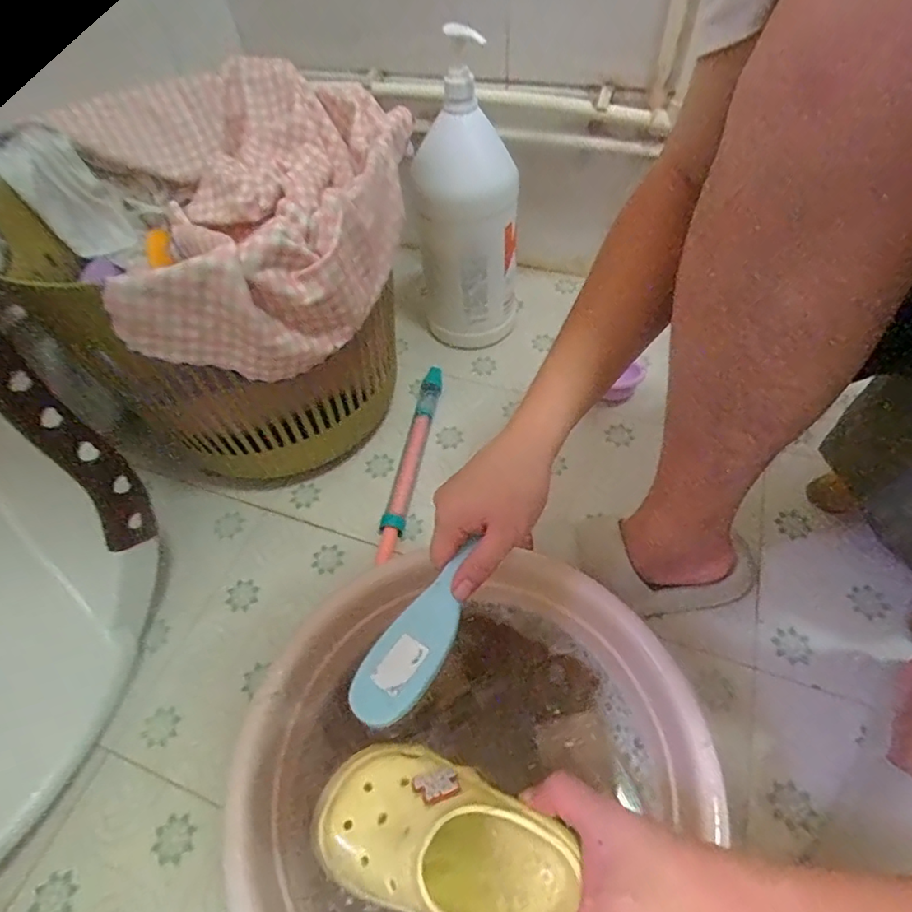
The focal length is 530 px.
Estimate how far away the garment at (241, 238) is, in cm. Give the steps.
Edges: (46, 122), (412, 122)
Real size ≈ 38.8 cm
Size in pixels = 412 − 46 = 366 px
Distance from the camera = focal length × real size ÷ size in pixels = 530 × 38.8 ÷ 366 = 56.2 cm
